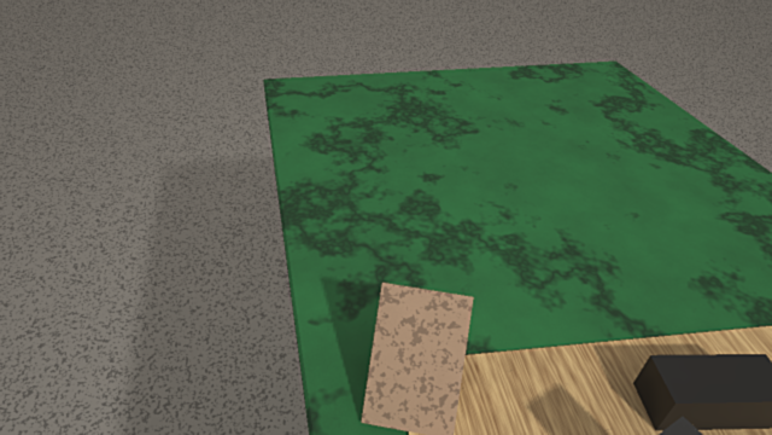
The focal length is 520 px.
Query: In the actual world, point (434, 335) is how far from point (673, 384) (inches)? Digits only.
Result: 5.5
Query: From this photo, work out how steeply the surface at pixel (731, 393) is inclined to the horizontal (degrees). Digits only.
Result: 0
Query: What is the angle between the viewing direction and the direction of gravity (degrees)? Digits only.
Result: 51
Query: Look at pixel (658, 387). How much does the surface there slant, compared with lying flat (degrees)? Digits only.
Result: 90
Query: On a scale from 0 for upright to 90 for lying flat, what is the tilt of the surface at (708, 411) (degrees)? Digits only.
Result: 0
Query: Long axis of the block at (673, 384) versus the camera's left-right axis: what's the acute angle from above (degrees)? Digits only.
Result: 3
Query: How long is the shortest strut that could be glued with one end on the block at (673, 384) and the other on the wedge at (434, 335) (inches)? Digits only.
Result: 4.4
